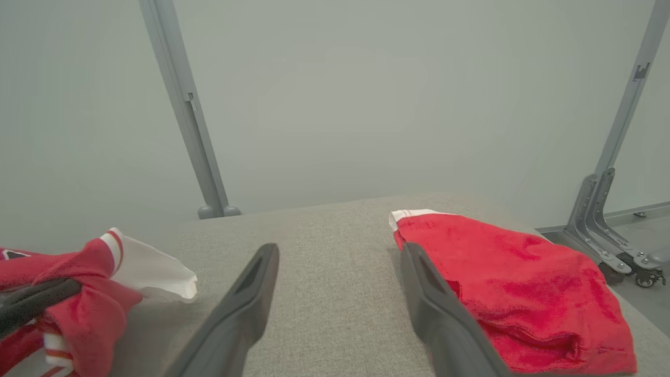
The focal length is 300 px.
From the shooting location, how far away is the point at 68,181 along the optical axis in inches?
27.29

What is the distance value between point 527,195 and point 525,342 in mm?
752

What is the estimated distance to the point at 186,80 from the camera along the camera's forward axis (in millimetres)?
636

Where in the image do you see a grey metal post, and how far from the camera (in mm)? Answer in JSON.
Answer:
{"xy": [179, 94], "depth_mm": 655}

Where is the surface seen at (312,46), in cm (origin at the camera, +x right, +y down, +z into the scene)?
(-4.5, -27.6, 63.1)

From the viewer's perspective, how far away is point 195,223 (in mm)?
432

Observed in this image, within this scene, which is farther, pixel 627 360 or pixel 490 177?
pixel 490 177

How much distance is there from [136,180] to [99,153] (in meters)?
0.091

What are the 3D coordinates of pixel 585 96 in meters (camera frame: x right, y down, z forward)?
(0.591, -0.217, 0.728)

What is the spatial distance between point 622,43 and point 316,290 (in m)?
0.878

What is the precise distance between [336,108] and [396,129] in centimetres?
14.7

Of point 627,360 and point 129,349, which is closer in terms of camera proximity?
point 627,360

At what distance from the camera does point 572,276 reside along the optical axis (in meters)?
0.236

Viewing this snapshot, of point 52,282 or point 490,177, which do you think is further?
point 490,177

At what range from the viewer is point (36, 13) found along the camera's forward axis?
0.565m

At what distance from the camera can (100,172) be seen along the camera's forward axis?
0.696 m

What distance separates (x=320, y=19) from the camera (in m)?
0.614

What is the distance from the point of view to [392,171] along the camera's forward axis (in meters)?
0.758
